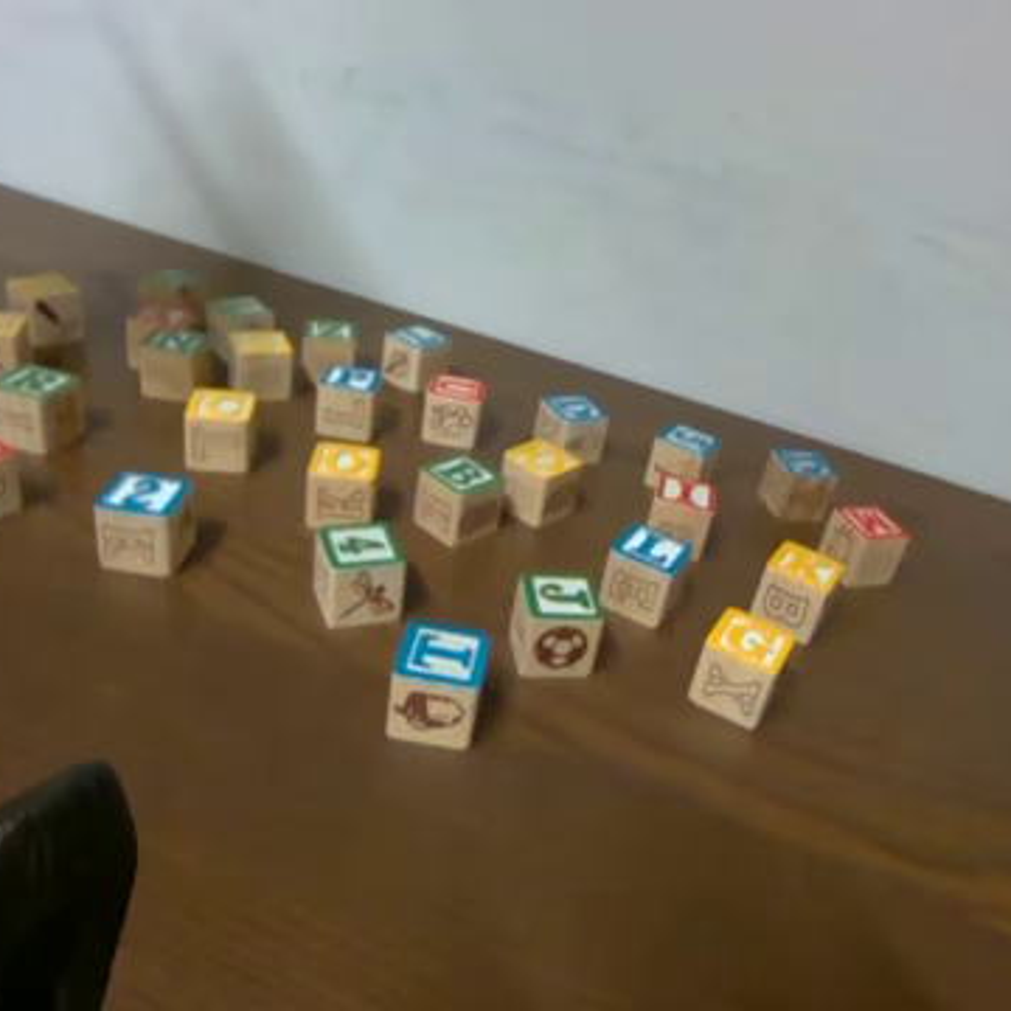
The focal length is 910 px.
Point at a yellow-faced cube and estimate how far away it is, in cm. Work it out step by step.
Position in the image: (745, 650)
Endpoints: (718, 715), (761, 617)
Size in pixels = sqrt((761 - 718)^2 + (715 - 617)^2) = 107 px
True size: about 4.3 cm
Distance = focal length * true size / size in pixels = 910 * 4.3 / 107 = 36.6 cm
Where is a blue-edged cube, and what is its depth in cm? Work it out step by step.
Position in the image: (447, 650)
Endpoints: (426, 742), (449, 626)
Size in pixels = sqrt((449 - 426)^2 + (742 - 626)^2) = 118 px
True size: about 4.1 cm
Distance = focal length * true size / size in pixels = 910 * 4.1 / 118 = 31.6 cm
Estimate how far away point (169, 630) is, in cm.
34.9
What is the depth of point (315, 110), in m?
0.639
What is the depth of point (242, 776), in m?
0.298
